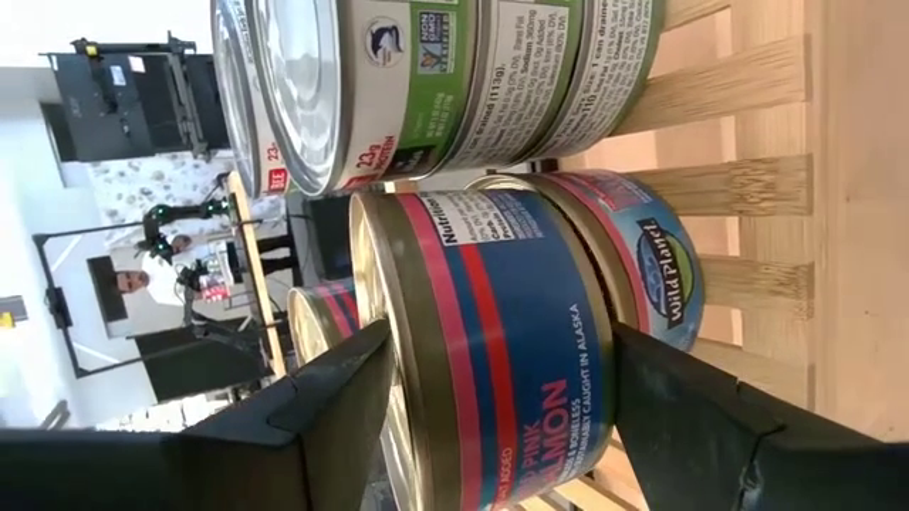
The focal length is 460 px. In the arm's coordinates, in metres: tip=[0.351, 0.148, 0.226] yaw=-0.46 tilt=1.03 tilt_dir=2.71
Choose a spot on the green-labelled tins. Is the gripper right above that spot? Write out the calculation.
Green-labelled tins: pixel (425, 78)
Where the gripper would land: (893, 210)
Error right in the image ≈ -0.015 m
Error up in the image ≈ 0.058 m
Image right, in the arm's axes = (cos(yaw), sin(yaw)) = (cos(-0.46), sin(-0.46)) = (0.896, -0.444)
Image up, in the arm's axes = (-sin(yaw), cos(yaw)) = (0.444, 0.896)
Move = error right · image right + error up · image up = -0.015 · (0.896, -0.444) + 0.058 · (0.444, 0.896) = (0.012, 0.059) m
Target = tip + move = (0.351, 0.148) + (0.012, 0.059) = (0.363, 0.207) m
Distance to move = √(0.012² + 0.059²) = 0.060 m
Lined up (within 0.02 m)? 0.060 ≥ 0.02, so no
